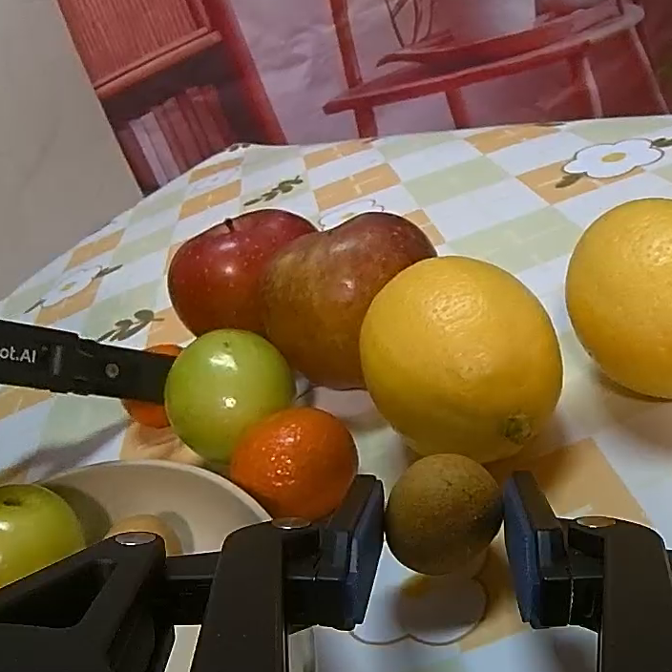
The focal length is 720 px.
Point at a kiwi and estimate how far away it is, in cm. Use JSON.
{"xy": [447, 499], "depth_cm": 13.6}
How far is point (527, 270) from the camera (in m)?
0.304
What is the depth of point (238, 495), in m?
0.183
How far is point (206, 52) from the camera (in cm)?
83.4
